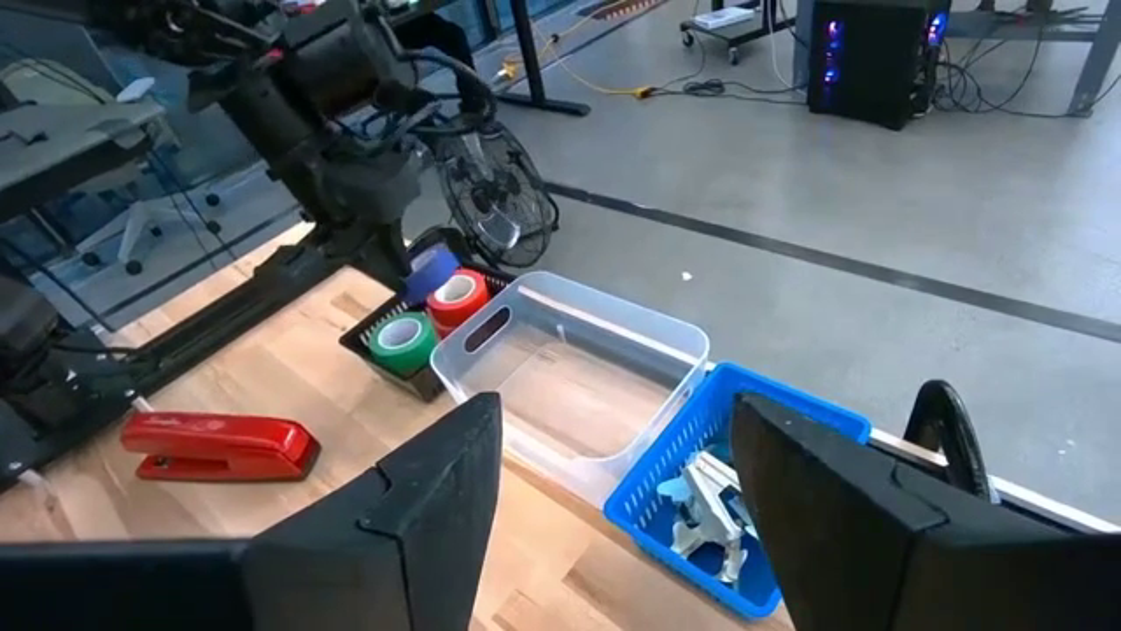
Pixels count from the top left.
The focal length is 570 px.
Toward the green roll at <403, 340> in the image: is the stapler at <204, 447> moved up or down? up
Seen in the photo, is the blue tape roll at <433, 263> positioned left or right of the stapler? right
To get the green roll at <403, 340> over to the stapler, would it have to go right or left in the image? left
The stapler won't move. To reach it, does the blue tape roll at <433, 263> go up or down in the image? down
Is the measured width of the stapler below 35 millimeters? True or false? false
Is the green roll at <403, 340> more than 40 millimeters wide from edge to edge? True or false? true
